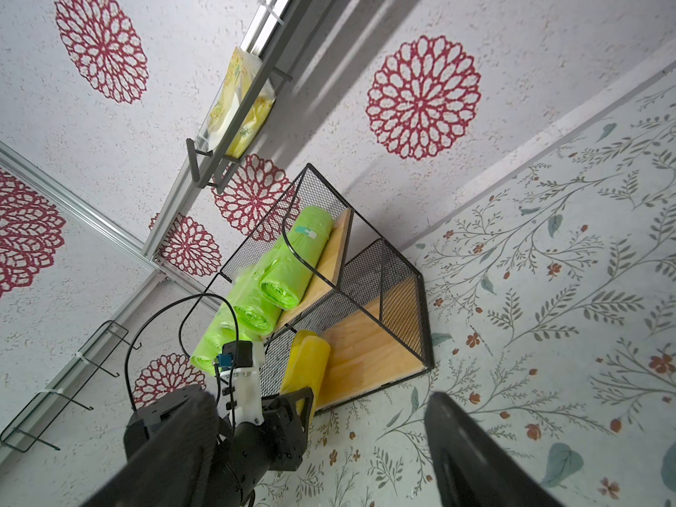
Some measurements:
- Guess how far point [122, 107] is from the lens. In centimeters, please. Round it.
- Its depth is about 54 cm.
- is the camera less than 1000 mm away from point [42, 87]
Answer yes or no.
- yes
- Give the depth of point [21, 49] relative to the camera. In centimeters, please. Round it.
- About 50 cm.
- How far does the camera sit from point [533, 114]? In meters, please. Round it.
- It's about 0.45 m away.
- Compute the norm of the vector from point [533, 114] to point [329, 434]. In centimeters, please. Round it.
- ~54 cm
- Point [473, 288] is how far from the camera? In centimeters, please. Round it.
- Its depth is about 38 cm.
